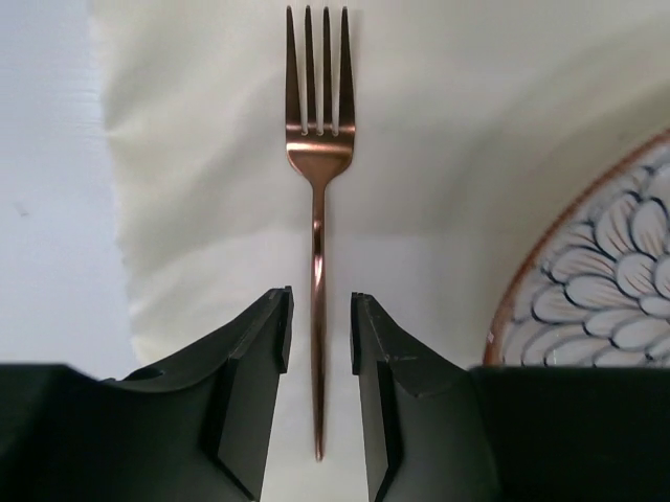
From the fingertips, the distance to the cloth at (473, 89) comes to 9.4 centimetres.
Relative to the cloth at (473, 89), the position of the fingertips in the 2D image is lower.
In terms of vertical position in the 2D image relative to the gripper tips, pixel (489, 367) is further down.
